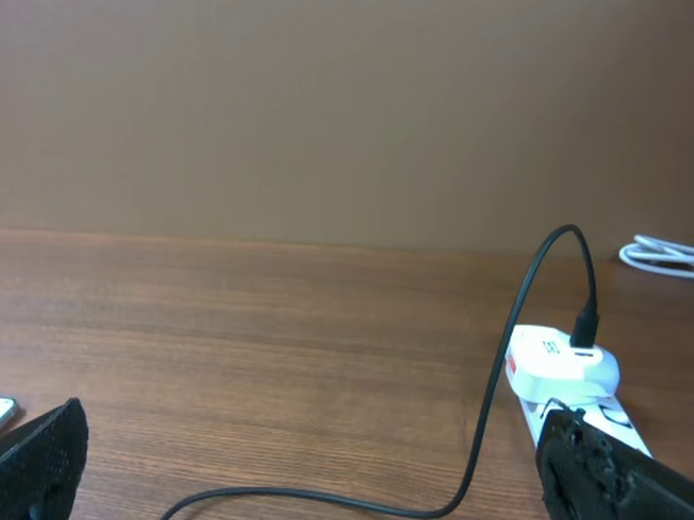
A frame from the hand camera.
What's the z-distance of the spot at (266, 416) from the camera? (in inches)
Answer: I'd estimate 13.9 in.
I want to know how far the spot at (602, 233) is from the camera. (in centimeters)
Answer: Depth: 61.9 cm.
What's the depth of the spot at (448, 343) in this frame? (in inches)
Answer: I'd estimate 17.7 in.
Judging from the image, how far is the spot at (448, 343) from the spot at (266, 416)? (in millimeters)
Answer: That's roughly 189 mm.
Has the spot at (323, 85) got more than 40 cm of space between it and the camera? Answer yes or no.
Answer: Yes
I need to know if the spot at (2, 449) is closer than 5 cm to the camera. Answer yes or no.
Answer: No
